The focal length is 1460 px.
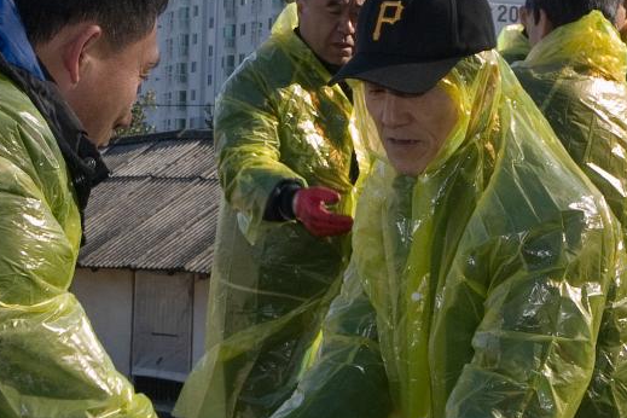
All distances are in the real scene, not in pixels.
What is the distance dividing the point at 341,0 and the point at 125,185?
5219mm

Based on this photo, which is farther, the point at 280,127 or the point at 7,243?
the point at 280,127

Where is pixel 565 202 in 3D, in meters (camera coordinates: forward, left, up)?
(2.29, -0.39, 0.01)

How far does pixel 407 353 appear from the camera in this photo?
2462 millimetres

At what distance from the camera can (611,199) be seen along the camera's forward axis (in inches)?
142

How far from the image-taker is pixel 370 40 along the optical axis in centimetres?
242

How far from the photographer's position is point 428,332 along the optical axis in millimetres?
2412

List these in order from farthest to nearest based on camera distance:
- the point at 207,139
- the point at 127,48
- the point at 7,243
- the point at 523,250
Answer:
the point at 207,139 > the point at 523,250 > the point at 127,48 > the point at 7,243

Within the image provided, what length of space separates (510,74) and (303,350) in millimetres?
1994

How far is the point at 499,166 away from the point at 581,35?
1646mm

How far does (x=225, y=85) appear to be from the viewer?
183 inches

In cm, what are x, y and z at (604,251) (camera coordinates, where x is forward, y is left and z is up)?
(231, -46, -7)

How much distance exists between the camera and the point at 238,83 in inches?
173

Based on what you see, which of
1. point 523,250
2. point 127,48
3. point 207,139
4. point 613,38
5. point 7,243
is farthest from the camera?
point 207,139

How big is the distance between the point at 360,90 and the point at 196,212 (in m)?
6.03

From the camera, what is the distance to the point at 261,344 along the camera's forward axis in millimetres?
4390

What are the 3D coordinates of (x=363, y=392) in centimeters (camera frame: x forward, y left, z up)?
(254, -9, -32)

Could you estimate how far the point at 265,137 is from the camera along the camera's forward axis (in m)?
4.30

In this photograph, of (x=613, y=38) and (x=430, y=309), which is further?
(x=613, y=38)

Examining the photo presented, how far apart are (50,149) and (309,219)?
213 centimetres

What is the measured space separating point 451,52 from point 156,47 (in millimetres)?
565

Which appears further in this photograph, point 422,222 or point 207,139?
point 207,139

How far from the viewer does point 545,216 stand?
7.43ft
